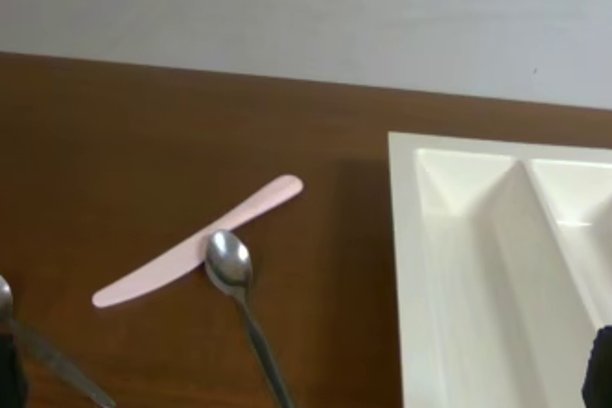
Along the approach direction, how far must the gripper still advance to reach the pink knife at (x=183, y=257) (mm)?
234 millimeters.
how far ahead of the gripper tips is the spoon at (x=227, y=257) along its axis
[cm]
21.6 centimeters.
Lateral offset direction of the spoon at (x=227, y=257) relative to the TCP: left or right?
Left.
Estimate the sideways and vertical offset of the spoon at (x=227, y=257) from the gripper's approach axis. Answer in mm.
48 millimeters left, 137 millimeters down.
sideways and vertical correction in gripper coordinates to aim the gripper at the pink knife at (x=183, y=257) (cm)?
7.9 centimeters left, 15.1 centimeters down.
